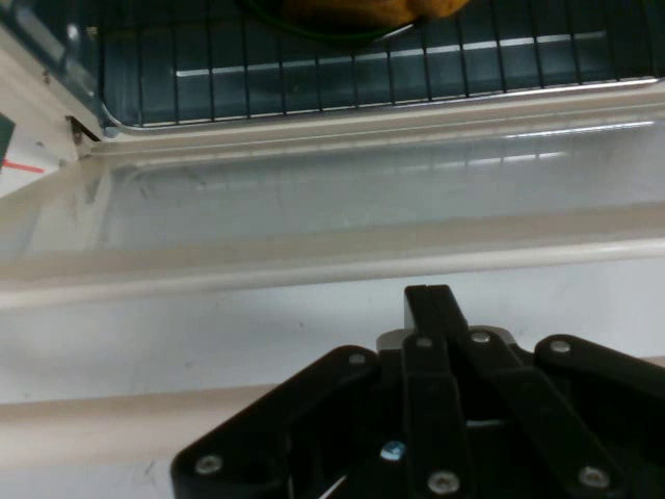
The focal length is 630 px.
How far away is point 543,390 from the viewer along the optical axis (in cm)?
11.8

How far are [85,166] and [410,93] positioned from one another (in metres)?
0.23

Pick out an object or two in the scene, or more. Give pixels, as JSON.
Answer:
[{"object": "pale handle bar", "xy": [157, 417]}, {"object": "door glass", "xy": [313, 199]}, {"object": "wire rack", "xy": [364, 73]}]

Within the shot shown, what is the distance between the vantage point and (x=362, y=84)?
1.489 feet

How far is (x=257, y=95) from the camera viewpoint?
458mm

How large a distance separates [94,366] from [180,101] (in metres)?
0.20

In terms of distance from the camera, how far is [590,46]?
444 millimetres

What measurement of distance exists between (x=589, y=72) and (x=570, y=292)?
0.15 metres

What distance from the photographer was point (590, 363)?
0.452 ft

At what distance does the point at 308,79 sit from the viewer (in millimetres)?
459

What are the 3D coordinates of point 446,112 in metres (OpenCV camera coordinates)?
(0.075, -0.090, 0.419)

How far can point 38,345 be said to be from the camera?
444mm

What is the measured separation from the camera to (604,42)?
0.44 meters

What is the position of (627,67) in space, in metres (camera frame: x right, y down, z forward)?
(0.202, -0.125, 0.436)

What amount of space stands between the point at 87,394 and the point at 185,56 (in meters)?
0.25

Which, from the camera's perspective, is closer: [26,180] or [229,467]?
[229,467]

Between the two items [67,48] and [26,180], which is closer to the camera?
[67,48]
